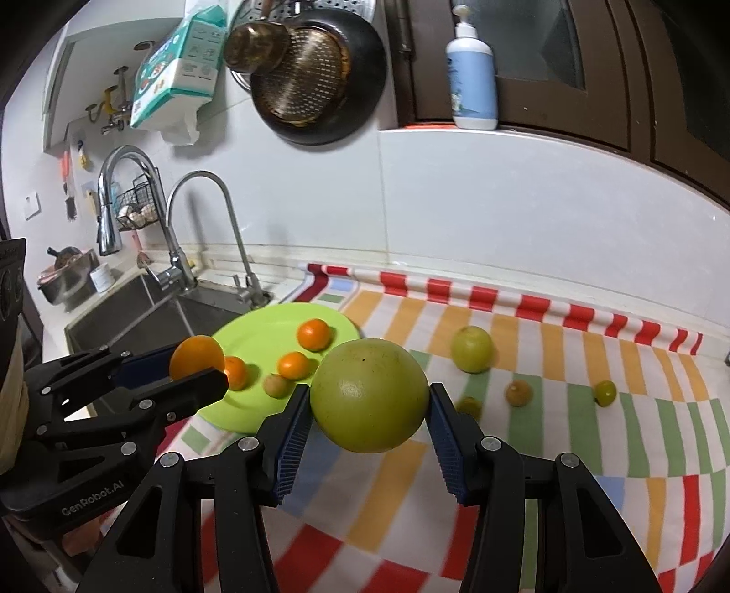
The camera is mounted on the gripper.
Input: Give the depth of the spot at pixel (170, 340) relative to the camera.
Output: 43.4cm or so.
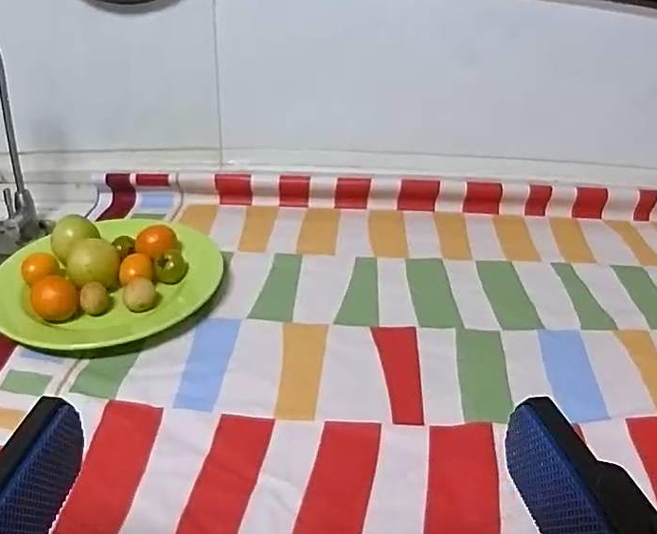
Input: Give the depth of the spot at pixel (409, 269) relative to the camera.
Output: 54.6cm or so.
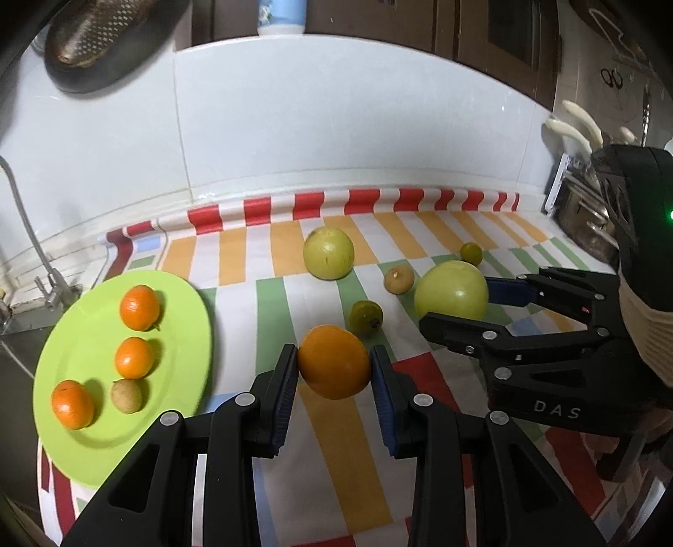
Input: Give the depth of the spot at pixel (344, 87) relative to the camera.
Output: 24.8cm or so.
